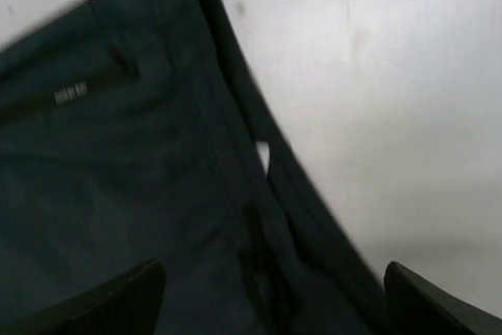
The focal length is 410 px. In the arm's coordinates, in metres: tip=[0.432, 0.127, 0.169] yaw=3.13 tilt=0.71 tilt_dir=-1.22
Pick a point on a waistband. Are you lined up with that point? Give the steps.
Waistband: pixel (270, 278)
Going straight down, the gripper lands at: (345, 198)
Error right in the image ≈ -0.055 m
Error up in the image ≈ -0.065 m
Image right, in the arm's axes = (cos(yaw), sin(yaw)) = (cos(3.13), sin(3.13)) = (-1.000, 0.012)
Image up, in the arm's axes = (-sin(yaw), cos(yaw)) = (-0.012, -1.000)
Move = error right · image right + error up · image up = -0.055 · (-1.000, 0.012) + (-0.065) · (-0.012, -1.000) = (0.056, 0.064) m
New position = tip + move = (0.432, 0.127) + (0.056, 0.064) = (0.488, 0.191) m
Distance to move = √(0.056² + 0.064²) = 0.085 m
Lined up (within 0.02 m)? 0.085 ≥ 0.02, so no
